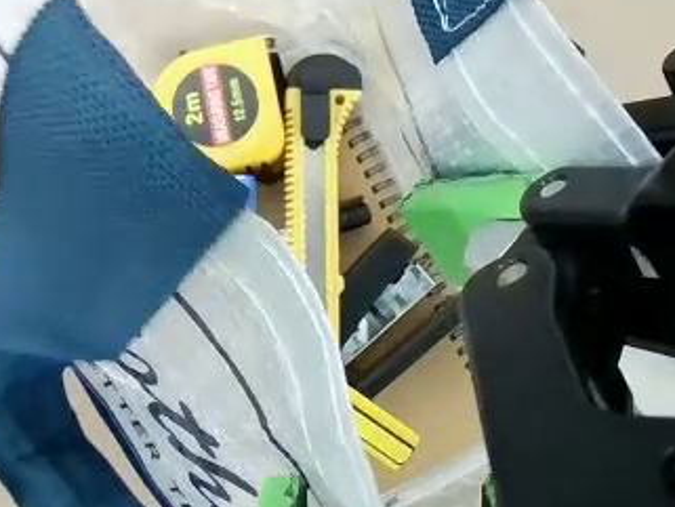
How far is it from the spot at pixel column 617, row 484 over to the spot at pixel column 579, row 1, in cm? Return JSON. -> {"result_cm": 40.3}
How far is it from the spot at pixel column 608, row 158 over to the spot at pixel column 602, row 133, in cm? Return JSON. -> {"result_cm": 0.4}
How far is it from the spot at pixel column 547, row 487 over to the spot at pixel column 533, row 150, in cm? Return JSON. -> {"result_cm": 6.4}
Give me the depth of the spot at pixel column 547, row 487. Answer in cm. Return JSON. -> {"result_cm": 6.2}
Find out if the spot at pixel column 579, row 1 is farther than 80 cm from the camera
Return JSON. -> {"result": false}
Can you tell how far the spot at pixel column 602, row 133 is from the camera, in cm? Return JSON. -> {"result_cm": 9.9}
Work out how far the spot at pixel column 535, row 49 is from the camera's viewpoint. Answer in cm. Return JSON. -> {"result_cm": 10.1}
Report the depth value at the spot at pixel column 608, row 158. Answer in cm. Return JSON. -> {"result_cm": 10.1}
